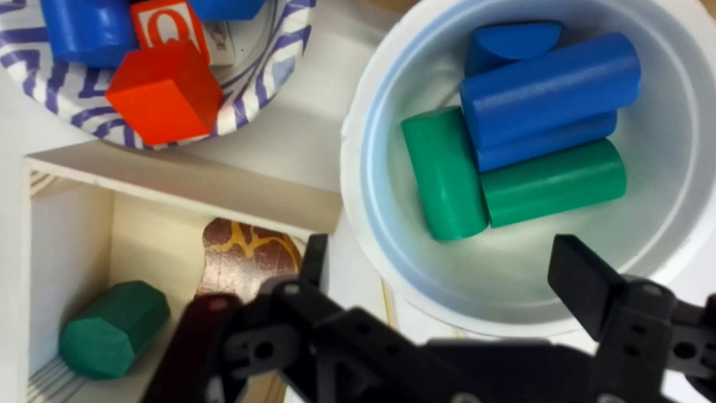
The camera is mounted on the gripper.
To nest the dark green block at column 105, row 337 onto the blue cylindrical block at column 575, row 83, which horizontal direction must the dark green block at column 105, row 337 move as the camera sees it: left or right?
Right.

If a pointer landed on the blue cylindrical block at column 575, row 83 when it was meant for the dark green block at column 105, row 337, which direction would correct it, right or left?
Left.

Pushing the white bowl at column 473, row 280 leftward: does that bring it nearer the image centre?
Yes.

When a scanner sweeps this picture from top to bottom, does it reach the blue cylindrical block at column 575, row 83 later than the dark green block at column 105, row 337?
No.

